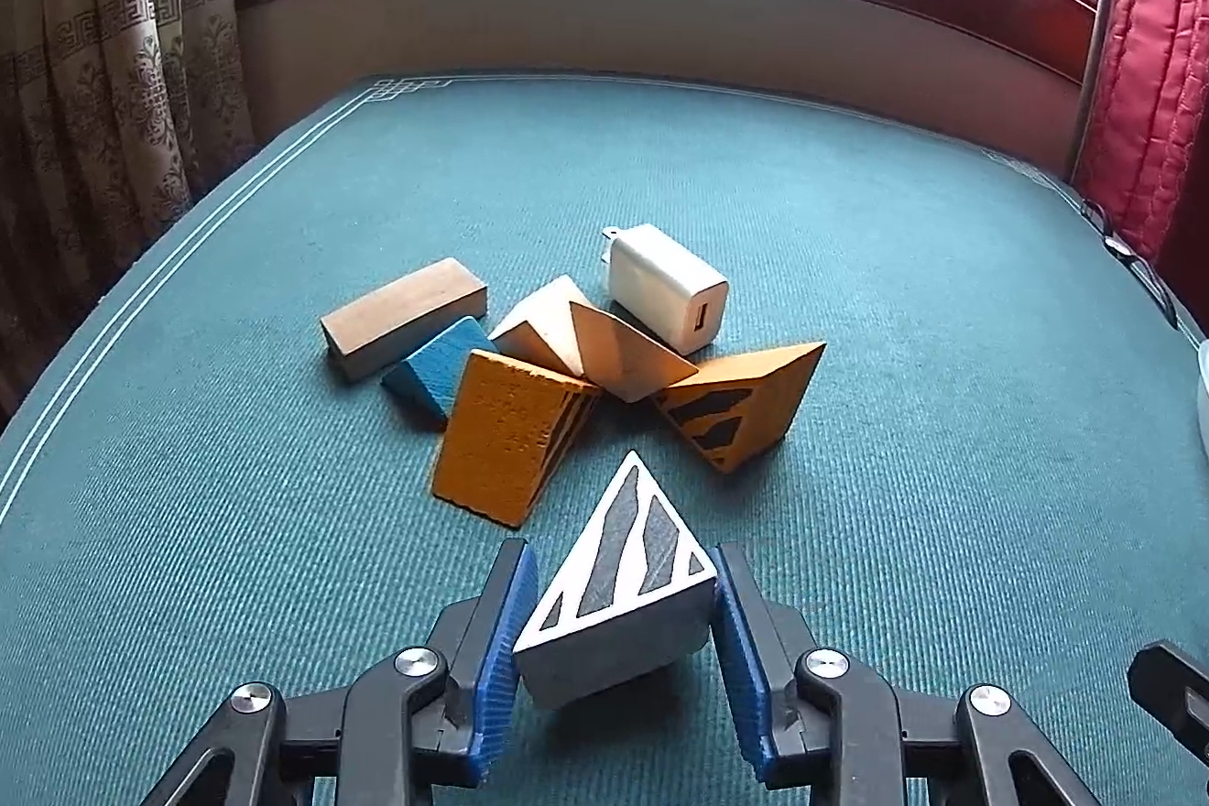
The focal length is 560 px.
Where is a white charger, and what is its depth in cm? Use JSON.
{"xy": [668, 287], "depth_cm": 18.8}
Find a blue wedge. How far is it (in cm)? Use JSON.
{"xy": [438, 374], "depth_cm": 17.0}
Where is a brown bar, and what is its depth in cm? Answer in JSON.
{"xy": [400, 329], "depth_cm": 18.4}
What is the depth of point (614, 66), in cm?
51.8
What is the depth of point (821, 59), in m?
0.488
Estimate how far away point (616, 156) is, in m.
0.330
